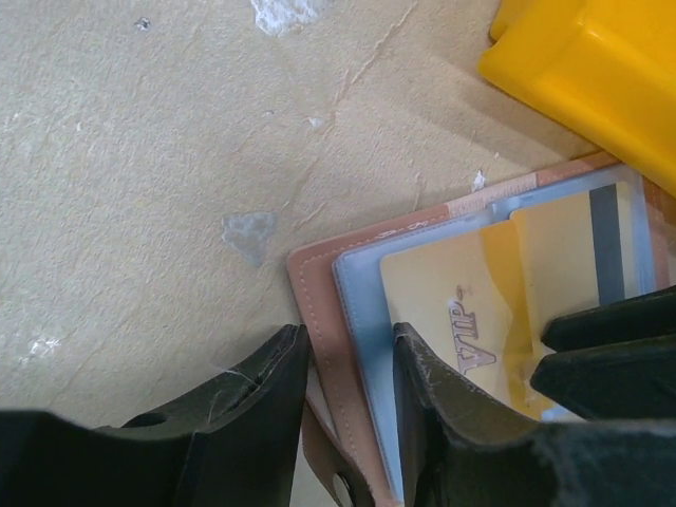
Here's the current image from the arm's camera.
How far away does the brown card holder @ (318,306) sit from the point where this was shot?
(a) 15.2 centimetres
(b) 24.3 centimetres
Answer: a
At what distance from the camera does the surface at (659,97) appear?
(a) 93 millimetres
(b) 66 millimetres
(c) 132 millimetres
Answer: c
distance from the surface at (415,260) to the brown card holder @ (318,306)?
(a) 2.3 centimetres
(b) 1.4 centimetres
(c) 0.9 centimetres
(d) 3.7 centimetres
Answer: d
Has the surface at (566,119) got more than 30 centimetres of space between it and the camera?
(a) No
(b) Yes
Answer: a
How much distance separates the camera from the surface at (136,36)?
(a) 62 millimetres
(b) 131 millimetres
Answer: b
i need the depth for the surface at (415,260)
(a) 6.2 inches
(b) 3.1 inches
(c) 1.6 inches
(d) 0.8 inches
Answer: a
